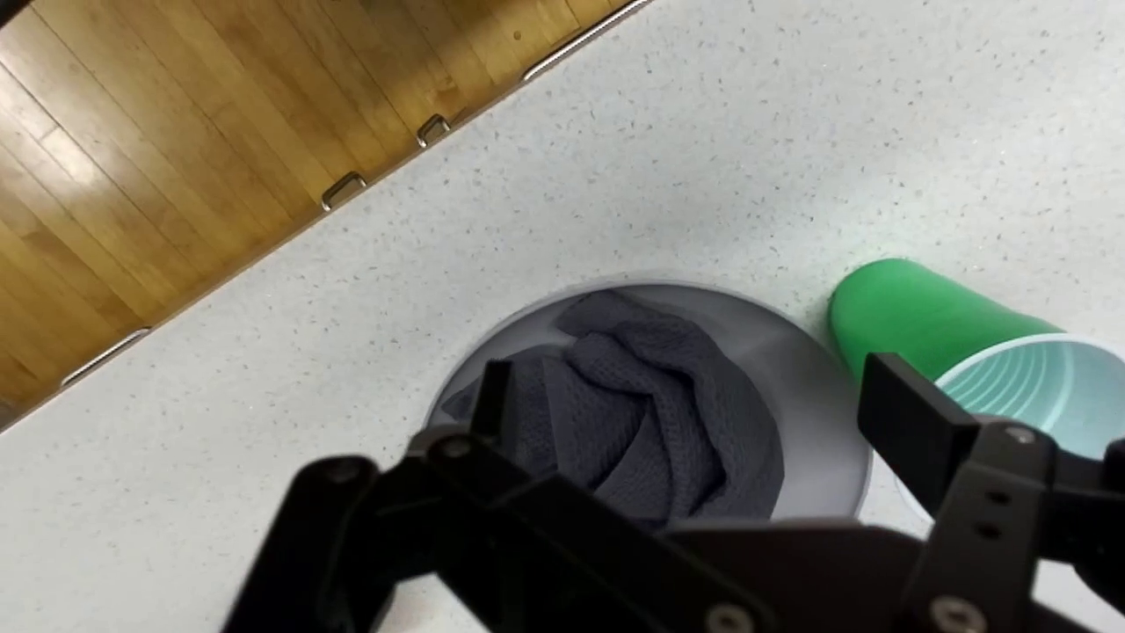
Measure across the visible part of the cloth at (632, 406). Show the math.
Physical span ≈ 15.9 cm
Edges: (515, 354), (783, 474)
Apparent span = √((783 - 515)² + (474 - 354)²) = 294 px
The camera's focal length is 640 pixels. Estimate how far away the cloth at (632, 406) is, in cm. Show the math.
Distance = focal length · physical span / apparent span = 640 · 15.9 / 294 = 34.6 cm
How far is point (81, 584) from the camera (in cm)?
43.5
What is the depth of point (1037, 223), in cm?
32.4
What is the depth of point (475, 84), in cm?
110.7
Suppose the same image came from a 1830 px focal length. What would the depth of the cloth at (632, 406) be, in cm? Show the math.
Distance = focal length · physical span / apparent span = 1830 · 15.9 / 294 = 99.0 cm
